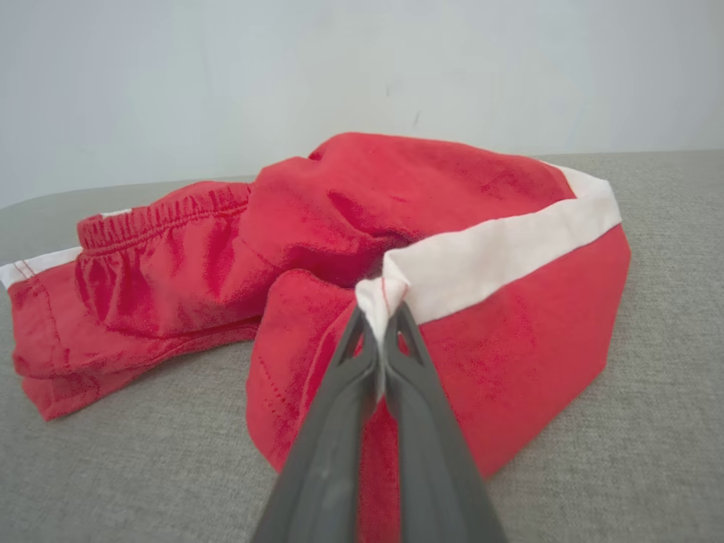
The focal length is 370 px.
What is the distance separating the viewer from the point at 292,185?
152mm

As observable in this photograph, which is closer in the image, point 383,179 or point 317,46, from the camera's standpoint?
point 383,179

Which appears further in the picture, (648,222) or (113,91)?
(113,91)

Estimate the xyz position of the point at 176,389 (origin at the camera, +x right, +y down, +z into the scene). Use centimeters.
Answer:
(-8.1, 5.2, 16.5)

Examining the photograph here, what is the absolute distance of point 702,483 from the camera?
0.09 m

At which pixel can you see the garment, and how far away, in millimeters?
(333, 250), 139 millimeters

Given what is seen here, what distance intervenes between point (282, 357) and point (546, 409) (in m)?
0.09

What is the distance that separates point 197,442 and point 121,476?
30 mm

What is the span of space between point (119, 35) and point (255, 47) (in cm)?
20.9

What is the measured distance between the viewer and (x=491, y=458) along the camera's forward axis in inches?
4.18

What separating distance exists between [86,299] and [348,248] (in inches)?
5.30

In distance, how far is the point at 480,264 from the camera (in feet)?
0.43

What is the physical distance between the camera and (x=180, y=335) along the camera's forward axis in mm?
166

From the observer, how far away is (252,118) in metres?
0.57

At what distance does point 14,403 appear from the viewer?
0.18 meters

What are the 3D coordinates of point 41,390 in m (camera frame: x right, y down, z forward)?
(-0.143, 0.053, 0.168)

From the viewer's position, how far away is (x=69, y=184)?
744 mm
